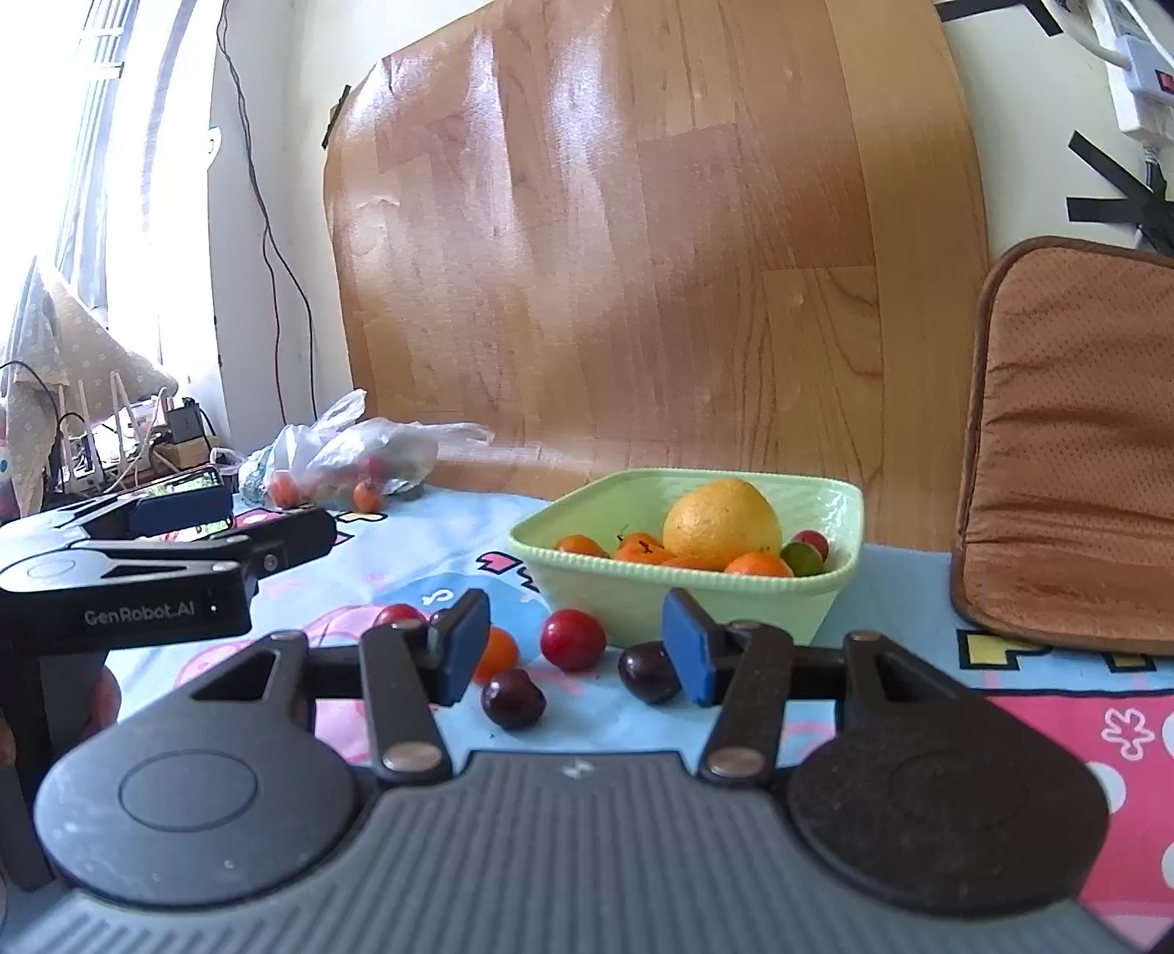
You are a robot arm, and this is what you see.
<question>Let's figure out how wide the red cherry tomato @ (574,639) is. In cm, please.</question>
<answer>3.0 cm</answer>
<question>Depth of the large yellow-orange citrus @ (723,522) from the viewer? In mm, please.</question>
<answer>262 mm</answer>
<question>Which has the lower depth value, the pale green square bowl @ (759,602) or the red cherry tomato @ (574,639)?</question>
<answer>The pale green square bowl</answer>
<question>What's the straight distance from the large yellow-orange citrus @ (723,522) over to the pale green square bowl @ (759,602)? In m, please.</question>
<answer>0.069 m</answer>
